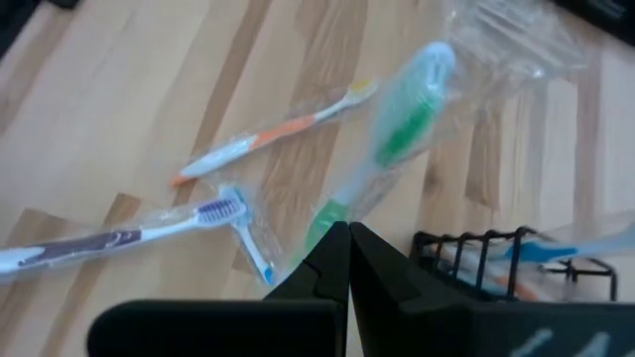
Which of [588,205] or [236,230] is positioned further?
[588,205]

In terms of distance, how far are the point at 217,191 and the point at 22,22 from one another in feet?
0.571

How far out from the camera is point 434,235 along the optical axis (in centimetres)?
27.6

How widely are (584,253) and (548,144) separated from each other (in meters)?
0.257

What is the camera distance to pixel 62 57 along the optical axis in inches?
8.69

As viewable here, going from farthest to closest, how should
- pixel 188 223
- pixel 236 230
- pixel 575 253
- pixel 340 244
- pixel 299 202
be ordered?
pixel 299 202, pixel 236 230, pixel 188 223, pixel 575 253, pixel 340 244

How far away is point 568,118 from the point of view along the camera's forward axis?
1.177ft

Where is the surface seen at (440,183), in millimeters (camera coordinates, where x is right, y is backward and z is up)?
(111, -289, -4)

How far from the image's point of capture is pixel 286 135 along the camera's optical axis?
25.7 cm

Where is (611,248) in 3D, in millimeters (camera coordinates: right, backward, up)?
(112, -122, -26)

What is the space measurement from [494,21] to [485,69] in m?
0.068

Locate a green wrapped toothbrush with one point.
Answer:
(397,130)

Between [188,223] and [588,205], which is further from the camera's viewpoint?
[588,205]

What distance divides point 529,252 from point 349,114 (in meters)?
0.167

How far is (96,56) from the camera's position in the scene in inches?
8.96

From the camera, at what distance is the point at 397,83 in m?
0.299

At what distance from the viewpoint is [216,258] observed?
222 mm

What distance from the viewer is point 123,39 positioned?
23.6 cm
